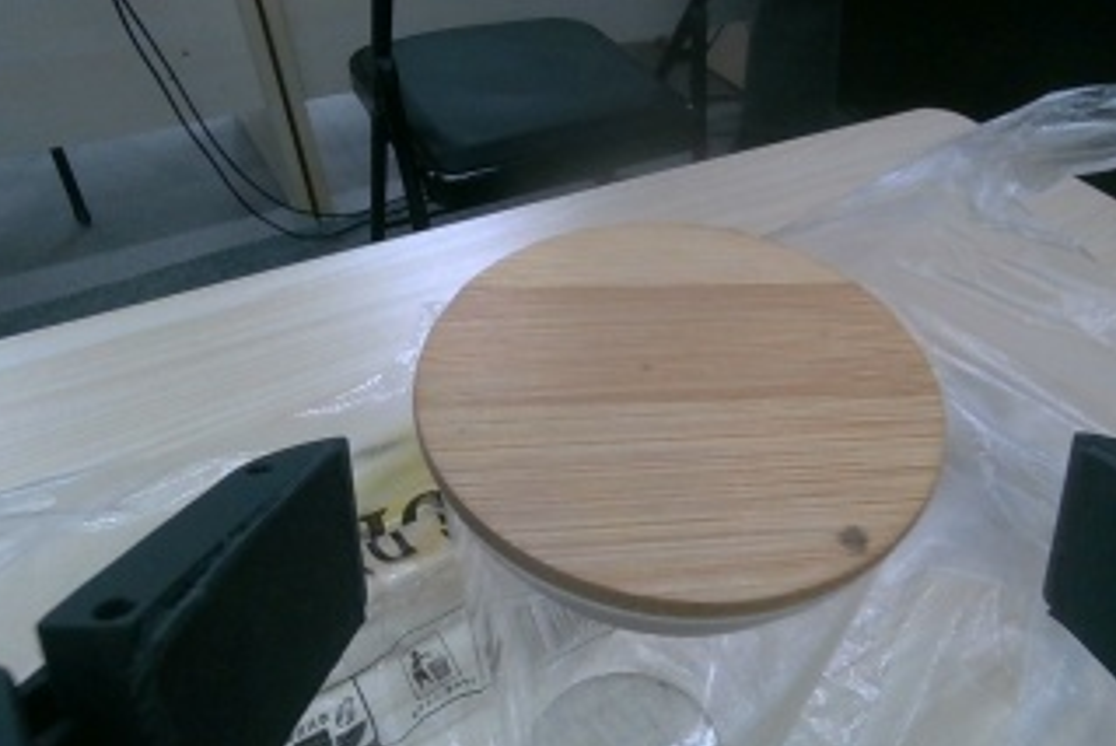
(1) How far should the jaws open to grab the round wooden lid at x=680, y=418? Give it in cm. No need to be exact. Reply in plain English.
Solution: The width of the round wooden lid at x=680, y=418 is 6 cm.
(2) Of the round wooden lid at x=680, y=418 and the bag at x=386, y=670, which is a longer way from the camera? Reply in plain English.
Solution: As for the round wooden lid at x=680, y=418 and the bag at x=386, y=670, the farther away is the bag.
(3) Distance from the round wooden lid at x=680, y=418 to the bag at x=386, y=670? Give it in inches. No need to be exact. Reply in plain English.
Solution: The actual distance between the bag at x=386, y=670 and the round wooden lid at x=680, y=418 is close to 7 in.
